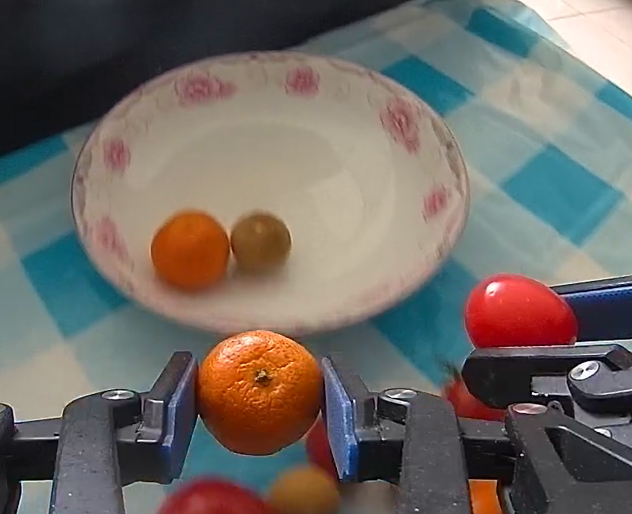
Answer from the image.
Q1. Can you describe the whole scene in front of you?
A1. My gripper is holding a small orange citrus fruit above a blue and white checked cloth. Beyond it is a white dish with pink flowers, holding another orange fruit and a small brownish-green one. Some red, tomato-like fruits and other blurry round items are nearer to me.

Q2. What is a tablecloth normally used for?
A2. A tablecloth is normally used to cover and protect a table.

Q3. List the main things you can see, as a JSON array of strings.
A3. ["white dish with pink flowers", "orange citrus fruits", "small brownish-green round fruit", "red tomato-like fruits", "blue and white checked cloth", "black gripper jaws"]

Q4. Distance of the surface at [312, 470] from camera < 18 inches?
A4. Yes

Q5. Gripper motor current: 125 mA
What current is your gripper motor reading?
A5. My gripper motor current reads 125 mA.

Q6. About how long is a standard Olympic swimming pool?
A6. A standard Olympic swimming pool is 50 metres long.

Q7. How much is the distance from the surface at [36, 502] to the flowered bowl at [418, 140] in inches?
A7. 9.6 inches

